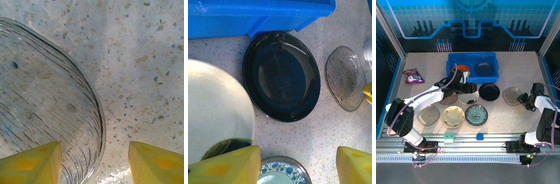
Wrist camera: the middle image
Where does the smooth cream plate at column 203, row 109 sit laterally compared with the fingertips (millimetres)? left: 118 mm
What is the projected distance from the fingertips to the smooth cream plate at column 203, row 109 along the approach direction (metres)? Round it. 0.10 m
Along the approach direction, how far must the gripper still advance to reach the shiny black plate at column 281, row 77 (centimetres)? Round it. 19 cm
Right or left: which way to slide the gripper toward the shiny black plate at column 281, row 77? left
